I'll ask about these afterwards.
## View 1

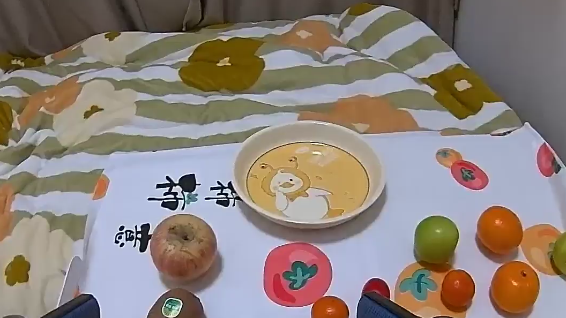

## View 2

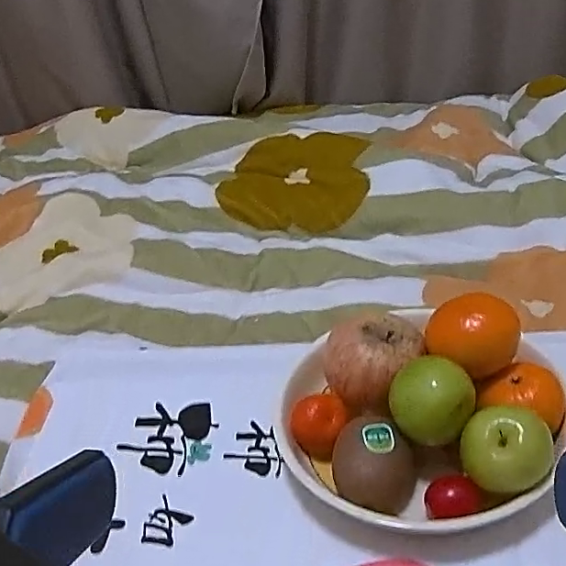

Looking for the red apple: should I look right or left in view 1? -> left
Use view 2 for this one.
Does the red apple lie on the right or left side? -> right
